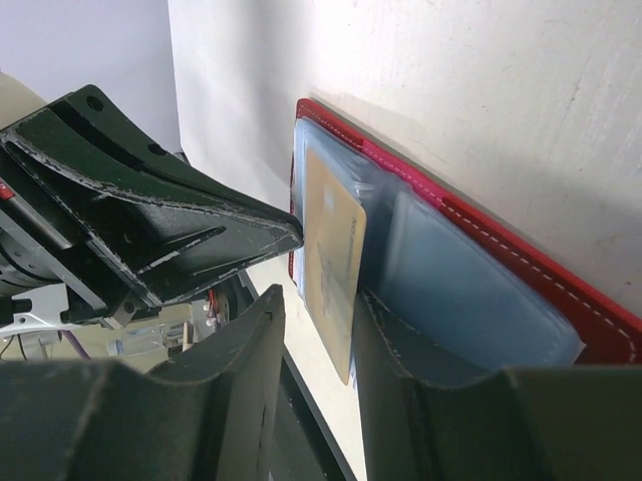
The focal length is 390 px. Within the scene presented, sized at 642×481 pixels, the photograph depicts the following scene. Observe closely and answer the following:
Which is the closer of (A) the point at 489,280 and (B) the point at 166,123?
(A) the point at 489,280

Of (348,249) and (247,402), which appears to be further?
(348,249)

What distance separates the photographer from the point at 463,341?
0.104 metres

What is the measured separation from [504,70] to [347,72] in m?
0.071

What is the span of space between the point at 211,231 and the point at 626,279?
153mm

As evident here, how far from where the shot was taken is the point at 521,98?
8.6 cm

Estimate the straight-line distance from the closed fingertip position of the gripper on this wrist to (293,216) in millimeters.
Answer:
49

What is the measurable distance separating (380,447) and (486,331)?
3.8cm

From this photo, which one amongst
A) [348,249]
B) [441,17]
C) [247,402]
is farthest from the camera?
[348,249]

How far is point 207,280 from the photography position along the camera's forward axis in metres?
0.195

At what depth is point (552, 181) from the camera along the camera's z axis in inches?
3.25

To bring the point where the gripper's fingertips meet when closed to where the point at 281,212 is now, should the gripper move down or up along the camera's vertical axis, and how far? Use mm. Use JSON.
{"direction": "up", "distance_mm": 33}

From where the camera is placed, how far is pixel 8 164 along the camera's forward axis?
0.497 feet

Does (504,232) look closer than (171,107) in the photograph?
Yes

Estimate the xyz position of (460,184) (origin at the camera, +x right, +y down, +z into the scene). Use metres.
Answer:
(0.038, -0.016, 0.106)

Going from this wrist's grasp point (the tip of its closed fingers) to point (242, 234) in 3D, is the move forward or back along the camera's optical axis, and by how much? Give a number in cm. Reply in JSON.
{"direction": "forward", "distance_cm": 3.1}

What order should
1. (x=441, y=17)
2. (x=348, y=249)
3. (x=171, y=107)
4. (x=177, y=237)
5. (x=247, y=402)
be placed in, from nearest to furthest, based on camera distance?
(x=247, y=402) → (x=441, y=17) → (x=348, y=249) → (x=177, y=237) → (x=171, y=107)

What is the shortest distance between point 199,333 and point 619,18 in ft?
2.553

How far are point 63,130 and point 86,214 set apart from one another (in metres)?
0.035

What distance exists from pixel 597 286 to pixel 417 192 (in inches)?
2.06

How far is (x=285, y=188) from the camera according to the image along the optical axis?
0.741 ft

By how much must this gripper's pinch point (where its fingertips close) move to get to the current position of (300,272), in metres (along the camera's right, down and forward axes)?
(-0.010, -0.004, 0.055)

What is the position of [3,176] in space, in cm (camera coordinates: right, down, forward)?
(-12.3, -2.7, 15.0)

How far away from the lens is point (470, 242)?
0.322 ft

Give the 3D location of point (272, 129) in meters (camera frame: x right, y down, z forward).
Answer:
(-0.029, -0.068, 0.229)

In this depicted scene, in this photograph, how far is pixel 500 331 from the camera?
0.305 feet

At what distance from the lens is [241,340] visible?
9.0 cm
